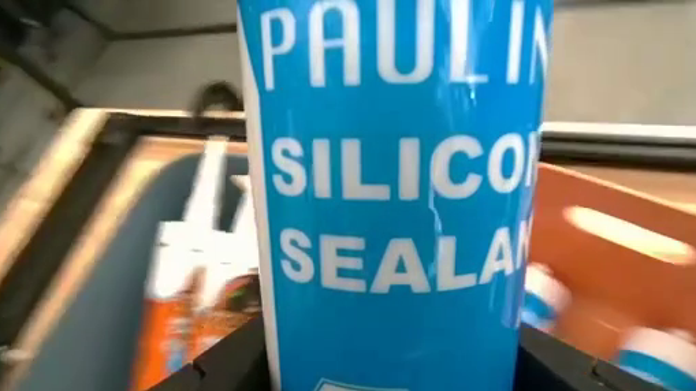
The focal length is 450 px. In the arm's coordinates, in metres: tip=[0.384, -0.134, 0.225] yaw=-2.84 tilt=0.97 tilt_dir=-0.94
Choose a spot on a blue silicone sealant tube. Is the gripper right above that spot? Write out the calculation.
Blue silicone sealant tube: pixel (393, 234)
Going straight down, the gripper lands at: (381, 323)
Offset right in the image ≈ 0.019 m
Offset up in the image ≈ -0.008 m, ignoring height (the point only appears above the landing spot because of the viewpoint)
Image right, in the arm's axes = (cos(yaw), sin(yaw)) = (cos(-2.84), sin(-2.84)) = (-0.955, -0.297)
Image up, in the arm's axes = (-sin(yaw), cos(yaw)) = (0.297, -0.955)
Move = offset right * image right + offset up * image up = 0.019 * (-0.955, -0.297) + (-0.008) * (0.297, -0.955) = (-0.021, 0.002) m
New position = tip + move = (0.384, -0.134) + (-0.021, 0.002) = (0.363, -0.132) m
Length of the move = sqrt((-0.021)^2 + 0.002^2) = 0.021 m
Lined up (within 0.02 m)? 0.021 >= 0.02, so no
